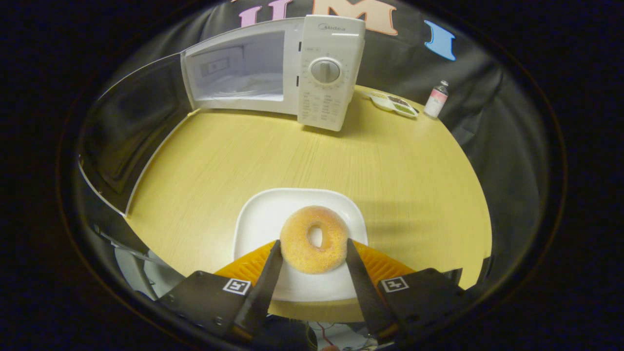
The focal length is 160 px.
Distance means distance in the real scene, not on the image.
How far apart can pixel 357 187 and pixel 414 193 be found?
10.1 cm

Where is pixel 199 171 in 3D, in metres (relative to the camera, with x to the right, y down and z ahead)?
(-0.182, -0.013, 0.207)

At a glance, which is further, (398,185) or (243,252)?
(398,185)

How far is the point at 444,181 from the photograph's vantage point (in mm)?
238

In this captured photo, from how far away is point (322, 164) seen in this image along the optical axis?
23.4 centimetres

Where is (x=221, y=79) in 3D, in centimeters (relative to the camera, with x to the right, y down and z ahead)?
(-23.3, -28.8, 27.2)

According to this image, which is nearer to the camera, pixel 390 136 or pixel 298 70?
pixel 298 70

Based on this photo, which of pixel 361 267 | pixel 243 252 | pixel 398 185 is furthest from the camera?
pixel 398 185

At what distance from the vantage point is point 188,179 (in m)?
0.196

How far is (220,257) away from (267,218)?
0.082 metres

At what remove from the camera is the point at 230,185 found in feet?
0.648

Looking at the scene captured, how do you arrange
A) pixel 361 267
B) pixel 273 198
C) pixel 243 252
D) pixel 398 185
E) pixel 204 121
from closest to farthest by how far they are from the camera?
pixel 361 267 < pixel 243 252 < pixel 273 198 < pixel 398 185 < pixel 204 121

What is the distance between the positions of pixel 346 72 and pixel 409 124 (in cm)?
29.4

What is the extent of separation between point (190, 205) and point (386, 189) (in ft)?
0.938

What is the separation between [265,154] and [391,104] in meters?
0.415

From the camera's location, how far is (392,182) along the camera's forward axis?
22.4 cm

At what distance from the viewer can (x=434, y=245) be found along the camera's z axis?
158 millimetres

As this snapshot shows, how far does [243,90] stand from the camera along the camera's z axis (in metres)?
0.290

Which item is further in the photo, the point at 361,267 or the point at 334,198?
the point at 334,198

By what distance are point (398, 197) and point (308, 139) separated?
0.596 feet

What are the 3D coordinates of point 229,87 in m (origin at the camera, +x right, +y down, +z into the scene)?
(-0.207, -0.255, 0.289)

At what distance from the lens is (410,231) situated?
174 millimetres

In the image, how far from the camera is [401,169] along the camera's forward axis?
0.799 ft
